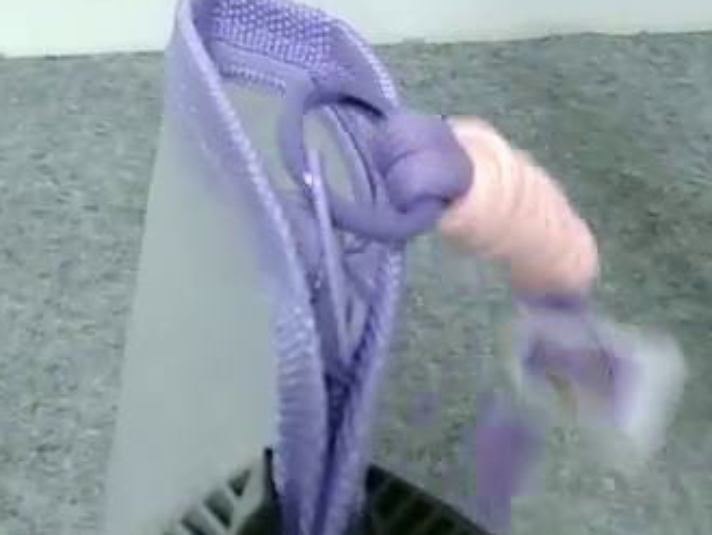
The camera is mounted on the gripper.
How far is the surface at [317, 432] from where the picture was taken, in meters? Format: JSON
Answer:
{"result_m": 0.127}
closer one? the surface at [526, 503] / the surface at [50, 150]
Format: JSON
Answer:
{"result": "surface at [526, 503]"}
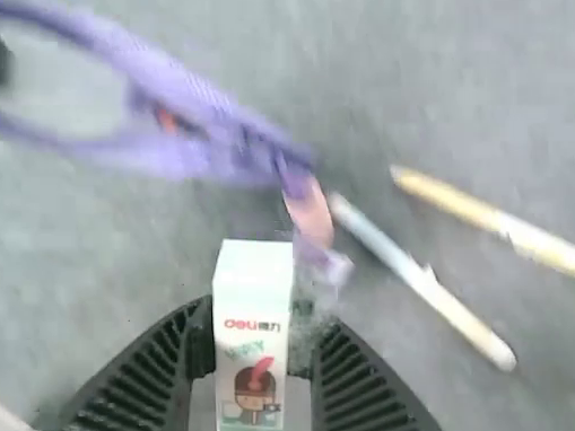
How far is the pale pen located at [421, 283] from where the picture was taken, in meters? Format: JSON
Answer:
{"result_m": 0.317}
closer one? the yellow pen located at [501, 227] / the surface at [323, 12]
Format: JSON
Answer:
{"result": "yellow pen located at [501, 227]"}
